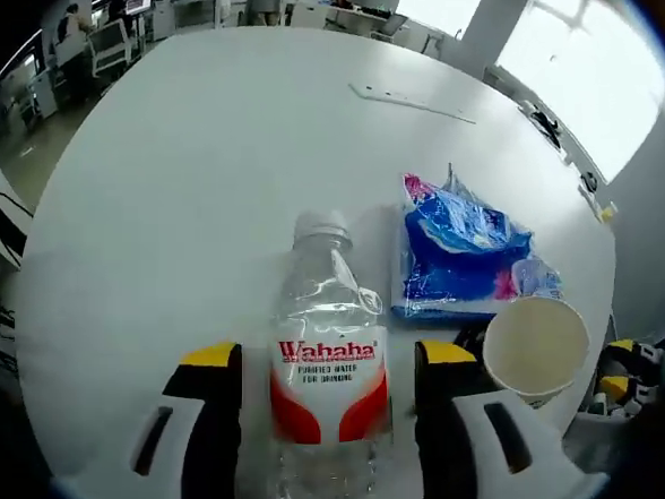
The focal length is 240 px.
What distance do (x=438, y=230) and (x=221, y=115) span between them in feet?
0.804

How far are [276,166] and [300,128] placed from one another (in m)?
0.067

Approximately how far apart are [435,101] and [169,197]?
48.3 centimetres

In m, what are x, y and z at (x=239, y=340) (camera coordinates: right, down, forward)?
(-0.054, 0.054, 0.126)

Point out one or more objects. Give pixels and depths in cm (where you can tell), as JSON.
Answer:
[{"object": "blue pack", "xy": [463, 248], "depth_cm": 14.4}, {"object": "table", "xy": [186, 142], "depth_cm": 18.6}, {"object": "cup", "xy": [536, 346]}]

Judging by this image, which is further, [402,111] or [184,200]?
[402,111]

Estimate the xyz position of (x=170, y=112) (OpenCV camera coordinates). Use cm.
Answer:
(-19.7, -16.4, 20.3)

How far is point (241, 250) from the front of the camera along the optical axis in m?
0.152

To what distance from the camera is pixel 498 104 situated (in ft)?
2.143

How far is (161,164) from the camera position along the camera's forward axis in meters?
0.167

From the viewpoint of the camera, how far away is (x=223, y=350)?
9.5 centimetres

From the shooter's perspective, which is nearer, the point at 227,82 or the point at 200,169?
the point at 200,169

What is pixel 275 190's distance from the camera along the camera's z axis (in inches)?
7.14

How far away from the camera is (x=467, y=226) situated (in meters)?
0.169

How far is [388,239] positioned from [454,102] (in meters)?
0.471

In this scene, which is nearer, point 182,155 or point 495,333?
point 495,333

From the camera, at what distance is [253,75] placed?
27.6 cm

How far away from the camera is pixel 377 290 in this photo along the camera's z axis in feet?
0.526
